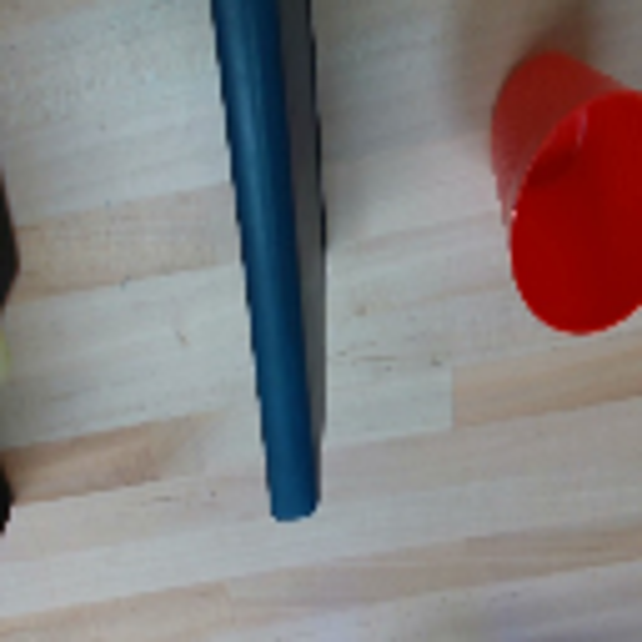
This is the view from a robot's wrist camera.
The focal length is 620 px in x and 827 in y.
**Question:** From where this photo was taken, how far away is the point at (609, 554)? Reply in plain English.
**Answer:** From the lens, the point at (609, 554) is about 42.7 cm away.

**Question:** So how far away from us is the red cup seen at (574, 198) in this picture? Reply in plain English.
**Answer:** The red cup seen at (574, 198) sits 32.3 cm from the camera.

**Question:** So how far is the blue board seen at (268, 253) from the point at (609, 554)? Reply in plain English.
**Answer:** The distance of the blue board seen at (268, 253) from the point at (609, 554) is about 36.1 cm.

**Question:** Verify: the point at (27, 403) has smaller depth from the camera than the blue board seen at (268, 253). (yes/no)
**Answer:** No

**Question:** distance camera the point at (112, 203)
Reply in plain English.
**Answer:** The point at (112, 203) has a depth from the camera of 33.5 cm.

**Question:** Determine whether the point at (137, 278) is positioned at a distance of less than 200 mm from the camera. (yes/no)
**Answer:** No

